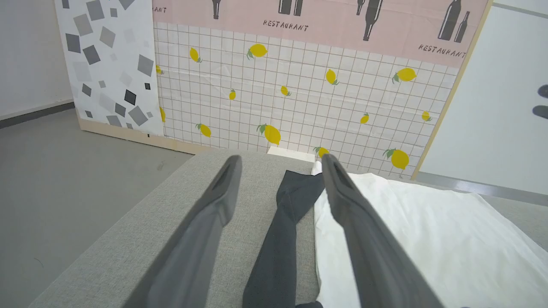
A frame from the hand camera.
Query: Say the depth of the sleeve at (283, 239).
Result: 27.4 cm
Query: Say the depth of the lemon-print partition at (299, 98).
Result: 92.7 cm
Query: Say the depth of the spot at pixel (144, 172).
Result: 98.9 cm
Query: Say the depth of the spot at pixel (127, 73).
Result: 102.3 cm
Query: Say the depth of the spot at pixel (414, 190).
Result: 42.1 cm
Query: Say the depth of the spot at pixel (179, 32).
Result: 90.1 cm
